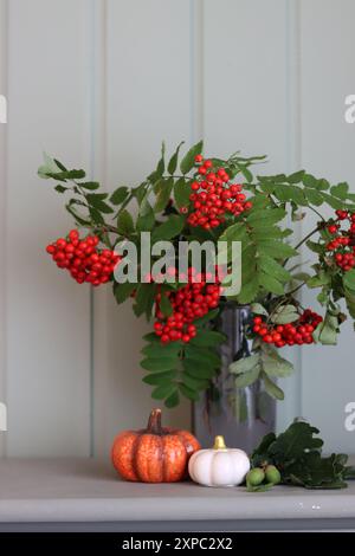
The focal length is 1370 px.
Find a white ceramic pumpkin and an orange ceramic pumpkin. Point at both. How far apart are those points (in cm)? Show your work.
White ceramic pumpkin: at (219, 465), depth ≈ 168.8 cm
Orange ceramic pumpkin: at (154, 452), depth ≈ 171.1 cm
Offset in the image plane ≈ 8.2 cm
Depth offset = 171.1 - 168.8 = 2.3 cm
Distance = √(offset in the image plane² + depth offset²) = √(8.2² + 2.3²) = 8.5 cm
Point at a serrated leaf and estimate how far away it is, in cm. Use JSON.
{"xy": [296, 441], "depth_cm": 173.5}
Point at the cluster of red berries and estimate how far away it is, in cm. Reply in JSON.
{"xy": [214, 196], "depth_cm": 169.8}
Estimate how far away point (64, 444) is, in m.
2.002
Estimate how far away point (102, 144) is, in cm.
203.7
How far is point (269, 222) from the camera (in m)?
1.713
